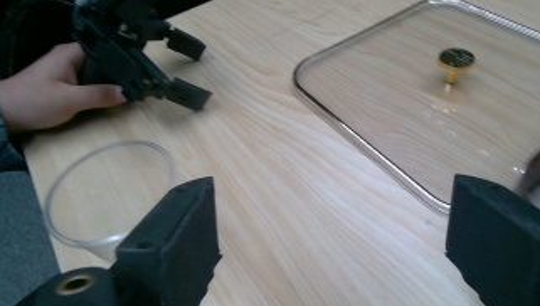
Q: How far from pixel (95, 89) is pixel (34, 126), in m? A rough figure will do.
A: Looks like 0.07m.
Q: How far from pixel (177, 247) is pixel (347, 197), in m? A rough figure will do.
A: Looks like 0.22m.
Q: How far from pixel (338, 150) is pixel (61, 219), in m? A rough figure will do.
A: Looks like 0.21m.
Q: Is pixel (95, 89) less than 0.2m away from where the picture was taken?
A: No.
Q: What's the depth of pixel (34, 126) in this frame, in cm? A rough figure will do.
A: 38cm, roughly.
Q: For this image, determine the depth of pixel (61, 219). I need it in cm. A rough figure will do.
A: Maybe 20cm.
